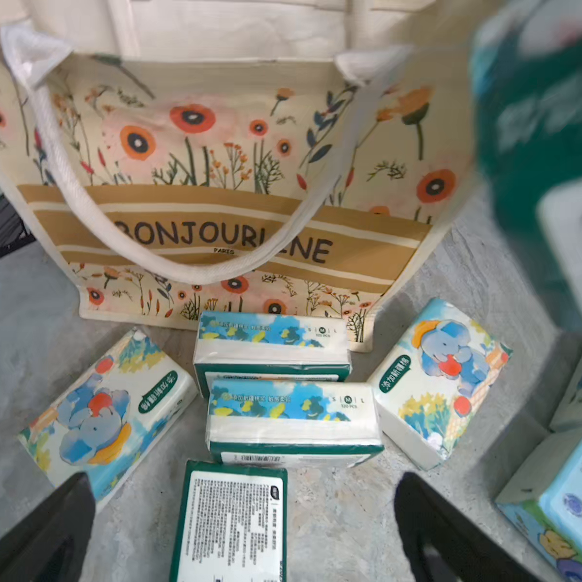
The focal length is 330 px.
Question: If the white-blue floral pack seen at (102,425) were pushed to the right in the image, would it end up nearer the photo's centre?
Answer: yes

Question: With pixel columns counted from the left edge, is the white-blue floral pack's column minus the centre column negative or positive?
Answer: negative

